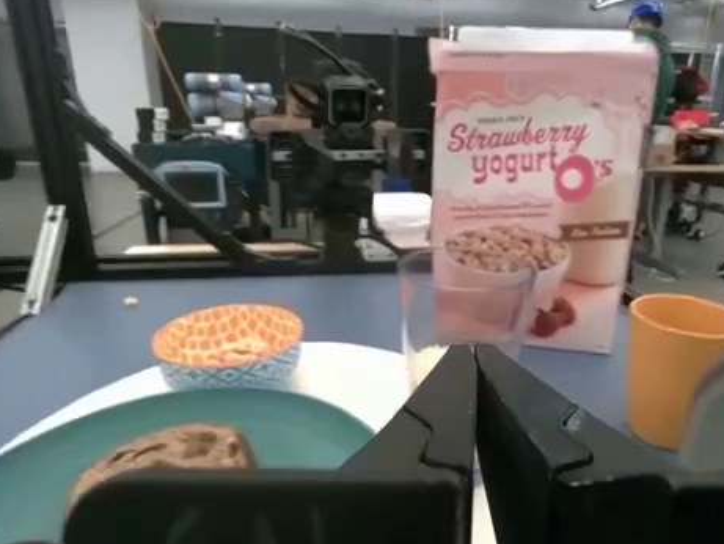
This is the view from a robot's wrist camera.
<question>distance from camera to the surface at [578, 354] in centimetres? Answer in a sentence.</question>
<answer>The surface at [578, 354] lies at roughly 49.5 centimetres from the camera.</answer>
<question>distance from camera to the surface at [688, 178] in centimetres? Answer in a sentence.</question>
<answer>The surface at [688, 178] lies at roughly 330.2 centimetres from the camera.</answer>
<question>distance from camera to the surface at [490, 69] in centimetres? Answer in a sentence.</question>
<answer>The surface at [490, 69] lies at roughly 43.1 centimetres from the camera.</answer>
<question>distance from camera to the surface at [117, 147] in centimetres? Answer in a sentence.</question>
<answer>The surface at [117, 147] lies at roughly 68.4 centimetres from the camera.</answer>
